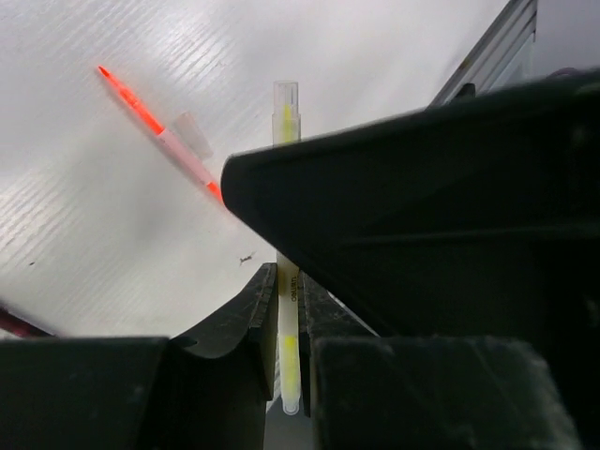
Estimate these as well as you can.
> How much farther into the scene does point (202, 88) lie than the yellow pen at (286, 123)? Measure in mm.
about 116 mm
> What depth would a depth sensor at the camera report for point (256, 156)? Measure in mm.
about 79 mm
> Find the distance between point (442, 87) and the camera. Measure in mm.
about 448 mm
> Could you estimate how far point (280, 233) is from the camera? Measure in mm.
about 81 mm
> I need the actual distance from point (256, 156) to the yellow pen at (286, 123), not the on-screen one. Measure in mm.
about 43 mm
